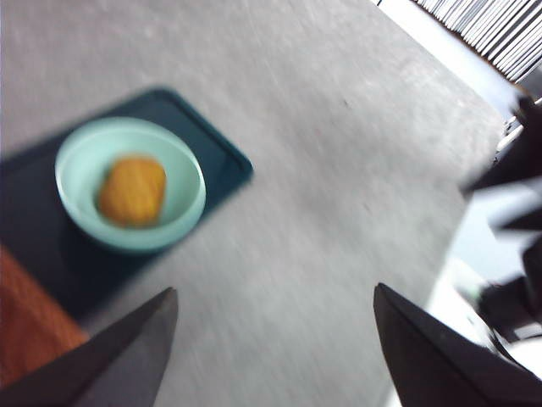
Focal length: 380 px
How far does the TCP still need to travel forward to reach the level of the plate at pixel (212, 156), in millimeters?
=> 346 mm.
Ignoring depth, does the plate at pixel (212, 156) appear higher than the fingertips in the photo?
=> Yes.
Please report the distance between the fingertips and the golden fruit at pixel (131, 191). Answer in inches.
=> 10.2 in.
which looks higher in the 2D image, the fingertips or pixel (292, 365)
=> The fingertips.
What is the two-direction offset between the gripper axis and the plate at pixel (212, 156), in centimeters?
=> 7.8 cm left, 3.7 cm down.
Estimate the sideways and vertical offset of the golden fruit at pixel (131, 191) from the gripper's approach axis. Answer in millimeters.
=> 131 mm left, 39 mm down.
